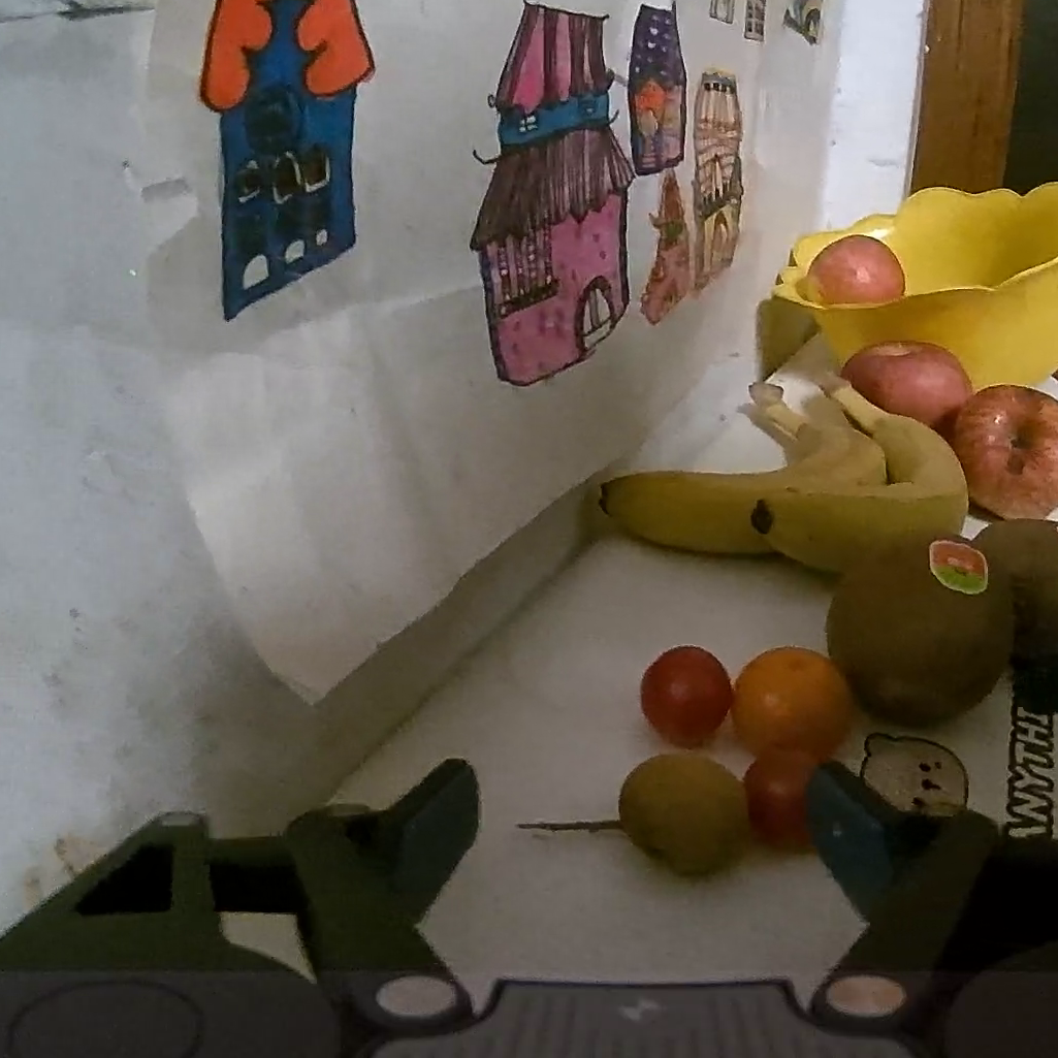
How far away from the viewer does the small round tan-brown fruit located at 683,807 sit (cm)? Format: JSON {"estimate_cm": 15.9}
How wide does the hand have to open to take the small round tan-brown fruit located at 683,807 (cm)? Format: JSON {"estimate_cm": 3.0}
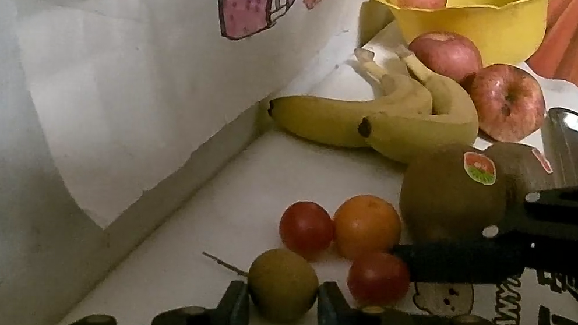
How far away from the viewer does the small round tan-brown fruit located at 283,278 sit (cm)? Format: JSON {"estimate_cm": 16.0}
